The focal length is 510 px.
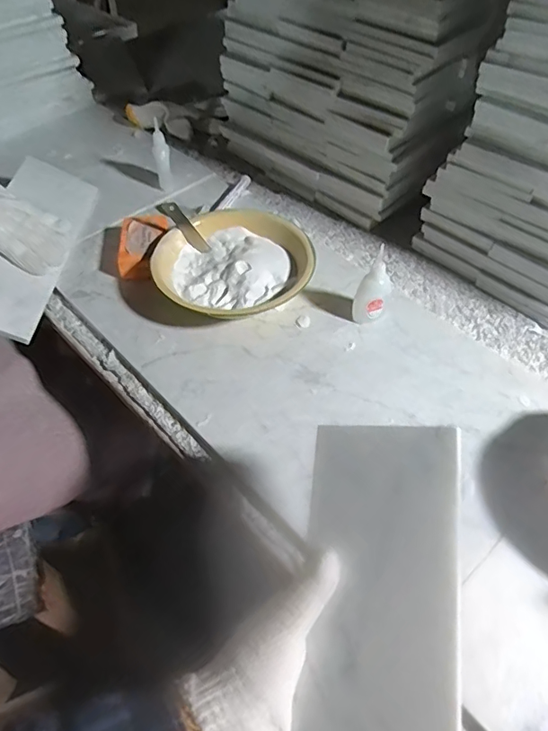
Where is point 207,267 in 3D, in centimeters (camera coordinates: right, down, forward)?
(-8.2, -12.0, 62.1)

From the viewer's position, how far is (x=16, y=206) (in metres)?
0.621

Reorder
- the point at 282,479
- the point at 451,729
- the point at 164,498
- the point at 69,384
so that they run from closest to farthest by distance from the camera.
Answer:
1. the point at 451,729
2. the point at 282,479
3. the point at 69,384
4. the point at 164,498

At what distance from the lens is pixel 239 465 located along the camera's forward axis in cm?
48.2

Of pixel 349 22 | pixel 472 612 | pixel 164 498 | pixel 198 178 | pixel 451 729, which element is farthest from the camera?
pixel 164 498

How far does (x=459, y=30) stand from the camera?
21.57 inches

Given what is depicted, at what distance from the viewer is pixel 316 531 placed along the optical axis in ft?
1.170

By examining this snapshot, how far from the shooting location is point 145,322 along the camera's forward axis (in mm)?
597

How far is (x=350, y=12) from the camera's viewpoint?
55.7 centimetres

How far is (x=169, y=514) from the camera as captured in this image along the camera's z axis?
151.9 cm

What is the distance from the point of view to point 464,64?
1.983 feet

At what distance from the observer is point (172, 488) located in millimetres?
1514

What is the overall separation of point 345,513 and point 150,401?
10.48 inches

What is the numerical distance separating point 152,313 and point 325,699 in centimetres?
45.2

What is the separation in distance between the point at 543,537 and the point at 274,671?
259 mm

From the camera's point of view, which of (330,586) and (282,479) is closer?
(330,586)

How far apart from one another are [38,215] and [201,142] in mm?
339

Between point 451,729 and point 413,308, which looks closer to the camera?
point 451,729

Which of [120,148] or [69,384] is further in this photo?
[120,148]

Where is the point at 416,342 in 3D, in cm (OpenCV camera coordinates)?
(16.0, -2.6, 57.1)

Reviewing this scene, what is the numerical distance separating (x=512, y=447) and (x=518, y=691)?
0.669ft

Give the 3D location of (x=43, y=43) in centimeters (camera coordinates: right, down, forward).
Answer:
(-36.7, -51.3, 81.2)

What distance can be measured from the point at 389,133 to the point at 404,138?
2.4cm
